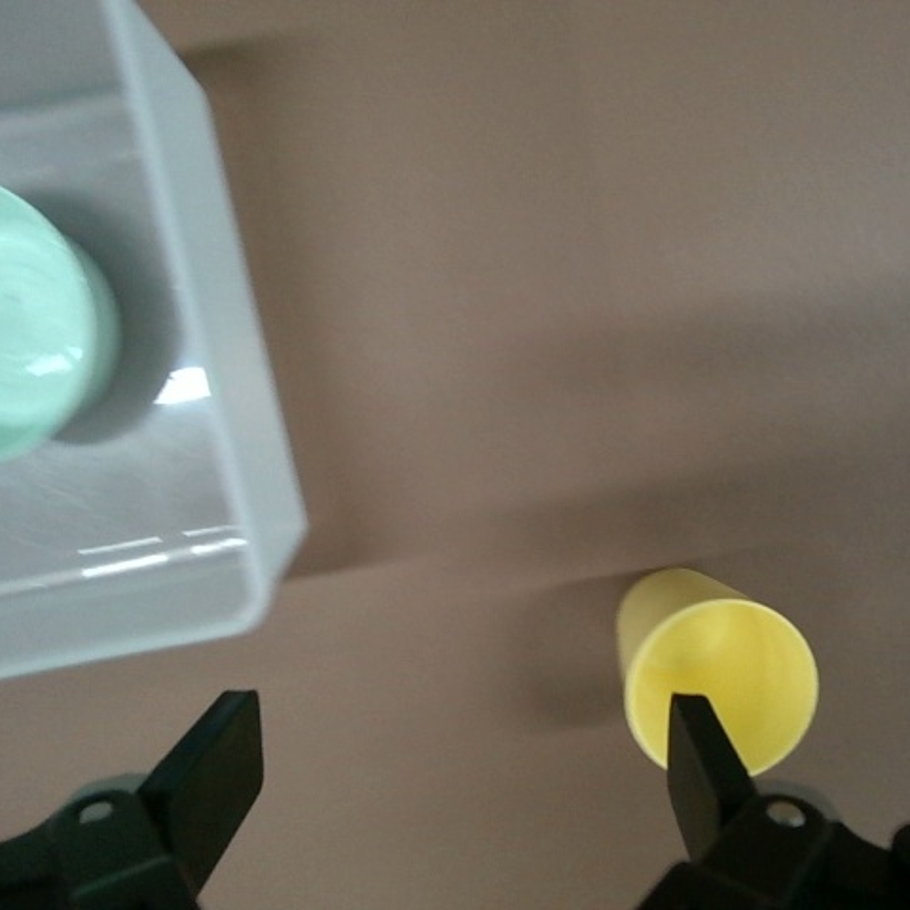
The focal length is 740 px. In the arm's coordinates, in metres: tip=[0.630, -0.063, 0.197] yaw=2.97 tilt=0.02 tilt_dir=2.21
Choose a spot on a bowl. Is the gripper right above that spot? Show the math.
Bowl: pixel (8, 330)
Going straight down, the gripper lands at: (482, 548)
Error right in the image ≈ -0.221 m
Error up in the image ≈ 0.110 m
Image right, in the arm's axes = (cos(yaw), sin(yaw)) = (cos(2.97), sin(2.97)) = (-0.985, 0.171)
Image up, in the arm's axes = (-sin(yaw), cos(yaw)) = (-0.171, -0.985)
Move = error right × image right + error up × image up = -0.221 × (-0.985, 0.171) + 0.110 × (-0.171, -0.985) = (0.199, -0.146) m
New position = tip + move = (0.630, -0.063) + (0.199, -0.146) = (0.829, -0.209) m
Length of the move = √(0.199² + (-0.146)²) = 0.247 m
Lined up (within 0.02 m)? 0.247 ≥ 0.02, so no
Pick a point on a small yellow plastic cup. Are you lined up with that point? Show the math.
Small yellow plastic cup: pixel (696, 636)
Going straight down, the gripper lands at: (482, 548)
Error right in the image ≈ 0.104 m
Error up in the image ≈ -0.045 m
Image right, in the arm's axes = (cos(yaw), sin(yaw)) = (cos(2.97), sin(2.97)) = (-0.985, 0.171)
Image up, in the arm's axes = (-sin(yaw), cos(yaw)) = (-0.171, -0.985)
Move = error right × image right + error up × image up = 0.104 × (-0.985, 0.171) + (-0.045) × (-0.171, -0.985) = (-0.095, 0.062) m
New position = tip + move = (0.630, -0.063) + (-0.095, 0.062) = (0.535, -0.001) m
Length of the move = √((-0.095)² + 0.062²) = 0.113 m
Lined up (within 0.02 m)? 0.113 ≥ 0.02, so no
